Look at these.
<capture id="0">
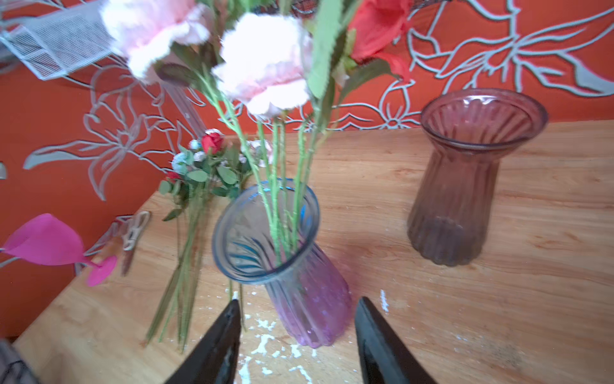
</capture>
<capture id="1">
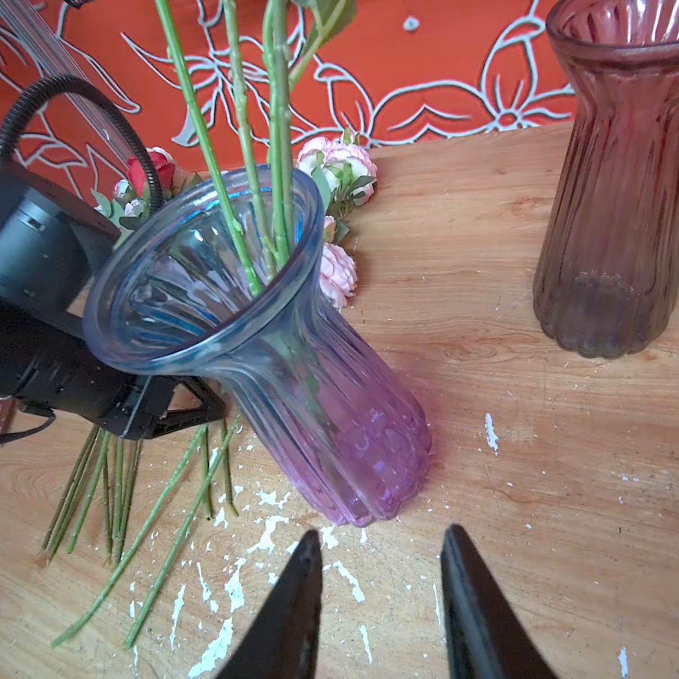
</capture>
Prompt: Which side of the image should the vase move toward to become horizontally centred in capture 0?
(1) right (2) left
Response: (2)

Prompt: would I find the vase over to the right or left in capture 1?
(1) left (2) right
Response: (2)

